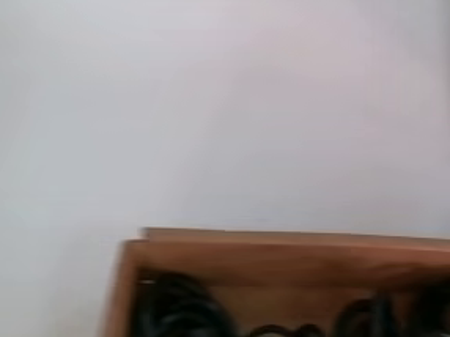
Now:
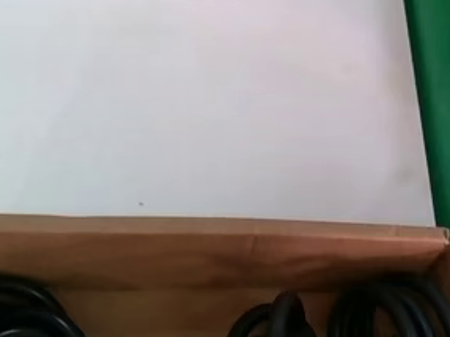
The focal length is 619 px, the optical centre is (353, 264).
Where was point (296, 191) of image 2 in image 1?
[382, 211]
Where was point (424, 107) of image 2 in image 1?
out of view
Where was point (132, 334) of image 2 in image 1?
[262, 319]
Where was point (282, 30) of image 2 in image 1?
[369, 79]
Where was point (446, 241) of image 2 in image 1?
out of view
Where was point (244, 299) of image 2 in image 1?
[344, 296]
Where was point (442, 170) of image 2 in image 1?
out of view
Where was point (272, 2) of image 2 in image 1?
[361, 56]
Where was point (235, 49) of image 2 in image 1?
[332, 96]
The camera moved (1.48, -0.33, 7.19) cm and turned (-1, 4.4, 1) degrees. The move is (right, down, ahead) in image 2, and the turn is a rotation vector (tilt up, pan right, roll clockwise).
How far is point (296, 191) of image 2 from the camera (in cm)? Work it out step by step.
Match in image 1: (382, 211)
Lens distortion: small
With the camera's turn undone = (382, 211) rotated by (1, -4.4, -1) degrees = (333, 200)
Disparity in x = 333 − 296 = 37 px
Pixels from centre = 333 − 353 = -20 px
Depth = (focal length × move right − pixels from centre × move ahead) / disparity = (619 × 1.48 − (-20) × 7.19) / 37 = (916.12 − (-143.8)) / 37 = 1059.92 / 37 = 28.6 cm
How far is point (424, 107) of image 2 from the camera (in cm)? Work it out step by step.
Match in image 1: out of view, so can't triangulate
Depth ≈ 32.9 cm
